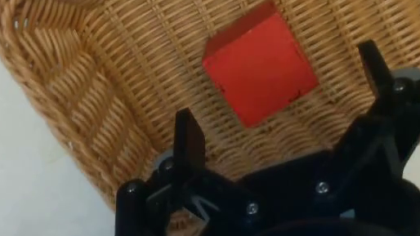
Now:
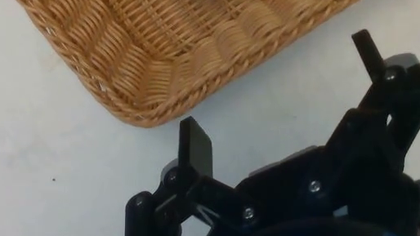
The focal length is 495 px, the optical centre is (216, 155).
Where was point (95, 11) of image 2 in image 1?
[117, 115]
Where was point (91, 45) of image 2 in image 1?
[114, 157]
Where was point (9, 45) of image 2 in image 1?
[6, 134]
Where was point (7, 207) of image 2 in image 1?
out of view
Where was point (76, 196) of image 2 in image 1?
out of view
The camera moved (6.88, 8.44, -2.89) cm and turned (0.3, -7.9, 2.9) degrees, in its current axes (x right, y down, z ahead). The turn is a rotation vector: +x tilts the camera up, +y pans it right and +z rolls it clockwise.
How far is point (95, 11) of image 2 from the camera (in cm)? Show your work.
Match in image 1: (117, 115)
Lens distortion: small
Corrected for the turn = (117, 115) rotated by (-0.3, 7.9, -2.9) degrees = (185, 122)
Disparity in y = 122 − 11 = 111 px
Pixels from centre = 122 − 155 = -33 px
Depth = (focal length × move down − pixels from centre × move ahead) ÷ disparity = (495 × 8.44 − (-33) × (-2.89)) ÷ 111 = (4177.8 − 95.37) ÷ 111 = 4082.43 ÷ 111 = 36.8 cm
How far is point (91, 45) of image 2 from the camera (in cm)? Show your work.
Match in image 1: (114, 157)
Lens distortion: small
Corrected for the turn = (114, 157) rotated by (-0.3, 7.9, -2.9) degrees = (184, 163)
Disparity in y = 163 − 45 = 118 px
Pixels from centre = 163 − 155 = 8 px
Depth = (focal length × move down − pixels from centre × move ahead) ÷ disparity = (495 × 8.44 − 8 × (-2.89)) ÷ 118 = (4177.8 − (-23.12)) ÷ 118 = 4200.92 ÷ 118 = 35.6 cm
